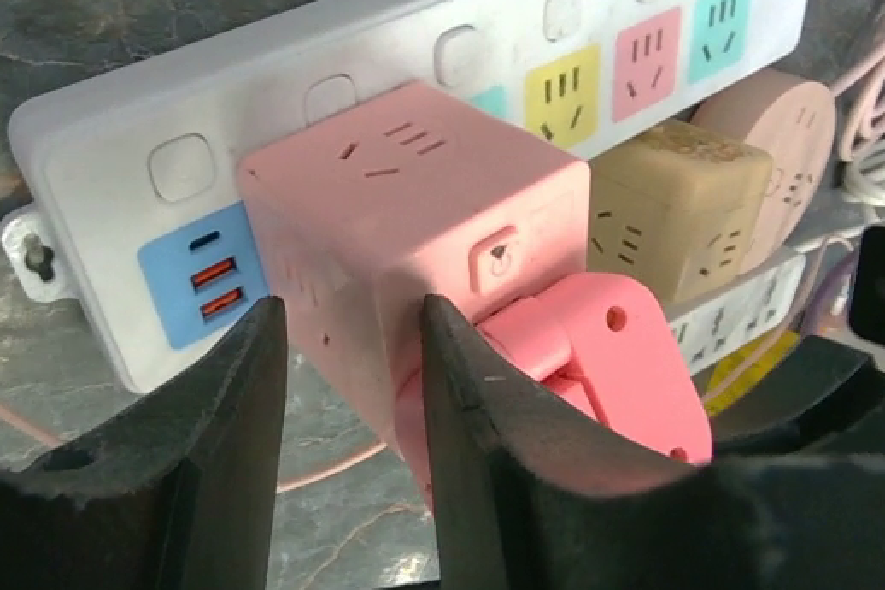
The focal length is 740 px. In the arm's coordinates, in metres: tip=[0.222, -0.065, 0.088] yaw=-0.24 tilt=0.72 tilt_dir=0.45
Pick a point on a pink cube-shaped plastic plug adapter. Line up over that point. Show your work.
Pink cube-shaped plastic plug adapter: at (416, 200)
Where the gripper would land: (332, 296)
Gap right in the image ≈ 0.021 m
Gap up in the image ≈ 0.016 m
Image right, in the arm's axes = (cos(yaw), sin(yaw)) = (cos(-0.24), sin(-0.24)) = (0.971, -0.238)
Image up, in the arm's axes = (-sin(yaw), cos(yaw)) = (0.238, 0.971)
Move = gap right * image right + gap up * image up = 0.021 * (0.971, -0.238) + 0.016 * (0.238, 0.971) = (0.024, 0.011) m
New position = tip + move = (0.222, -0.065) + (0.024, 0.011) = (0.246, -0.054) m
Length of the move = sqrt(0.024^2 + 0.011^2) = 0.026 m
Lined up to begin with (within 0.02 m)? 0.026 >= 0.02, so no
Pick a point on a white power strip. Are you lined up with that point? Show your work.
White power strip: at (591, 21)
Where the gripper would land: (332, 296)
Gap right in the image ≈ 0.123 m
Gap up in the image ≈ 0.036 m
Image right, in the arm's axes = (cos(yaw), sin(yaw)) = (cos(-0.24), sin(-0.24)) = (0.971, -0.238)
Image up, in the arm's axes = (-sin(yaw), cos(yaw)) = (0.238, 0.971)
Move = gap right * image right + gap up * image up = 0.123 * (0.971, -0.238) + 0.036 * (0.238, 0.971) = (0.128, 0.006) m
New position = tip + move = (0.222, -0.065) + (0.128, 0.006) = (0.350, -0.059) m
Length of the move = sqrt(0.128^2 + 0.006^2) = 0.128 m
Lined up (within 0.02 m)? 0.128 >= 0.02, so no
